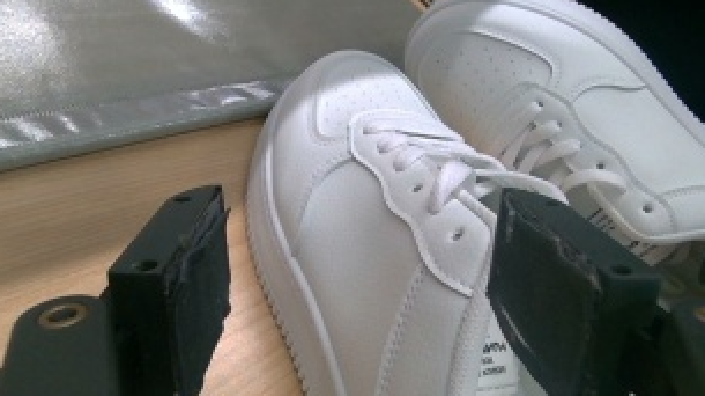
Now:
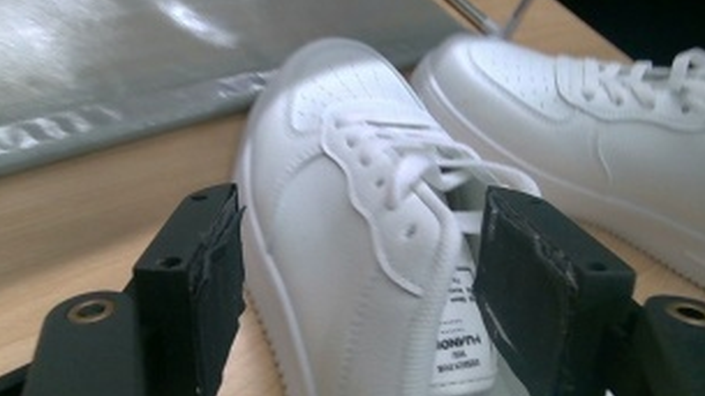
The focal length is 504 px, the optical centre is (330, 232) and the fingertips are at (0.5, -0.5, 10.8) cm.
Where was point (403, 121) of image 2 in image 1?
[429, 132]
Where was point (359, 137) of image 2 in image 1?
[390, 145]
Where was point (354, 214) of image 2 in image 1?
[392, 217]
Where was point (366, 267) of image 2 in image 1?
[409, 269]
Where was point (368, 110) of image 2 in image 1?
[394, 119]
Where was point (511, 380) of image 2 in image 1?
[532, 387]
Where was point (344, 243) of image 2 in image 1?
[382, 246]
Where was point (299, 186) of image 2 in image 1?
[328, 190]
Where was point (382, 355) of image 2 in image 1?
[429, 355]
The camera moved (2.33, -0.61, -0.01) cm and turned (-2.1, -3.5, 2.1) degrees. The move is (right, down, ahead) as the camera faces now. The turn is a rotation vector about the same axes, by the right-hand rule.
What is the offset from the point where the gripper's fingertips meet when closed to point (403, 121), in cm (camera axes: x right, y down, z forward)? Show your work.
Same point in image 1: (429, 132)
Lens distortion: small
With the camera's turn undone = (429, 132) rotated by (2.1, 3.5, -2.1) degrees = (458, 107)
Shift in x = 458 - 403 = 55 px
Pixels from centre = 458 - 330 = 128 px
Depth = (focal length × move right - pixels from centre × move ahead) / shift = (504 × 2.33 - 128 × (-0.01)) / 55 = (1174.32 - (-1.28)) / 55 = 1175.6 / 55 = 21.4 cm
Right of the camera = (x - centre x) × depth / focal length = (403 - 330) × 21.4 / 504 = 3.1 cm
Down from the camera = (y - centre y) × depth / focal length = (121 - 232) × 21.4 / 504 = -4.7 cm
Offset = (right, down, depth) - fingertips = (3.1, -4.7, 21.4) - (0.5, -0.5, 10.8) = (2.6, -4.2, 10.6) cm
Between the fingers? no
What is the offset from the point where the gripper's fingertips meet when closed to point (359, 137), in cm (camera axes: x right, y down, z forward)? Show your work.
Same point in image 1: (390, 145)
Lens distortion: small
With the camera's turn undone = (390, 145) rotated by (2.1, 3.5, -2.1) degrees = (418, 122)
Shift in x = 418 - 359 = 59 px
Pixels from centre = 418 - 330 = 88 px
Depth = (focal length × move right - pixels from centre × move ahead) / shift = (504 × 2.33 - 88 × (-0.01)) / 59 = (1174.32 - (-0.88)) / 59 = 1175.2 / 59 = 19.9 cm
Right of the camera = (x - centre x) × depth / focal length = (359 - 330) × 19.9 / 504 = 1.1 cm
Down from the camera = (y - centre y) × depth / focal length = (137 - 232) × 19.9 / 504 = -3.8 cm
Offset = (right, down, depth) - fingertips = (1.1, -3.8, 19.9) - (0.5, -0.5, 10.8) = (0.6, -3.3, 9.1) cm
Between the fingers? no
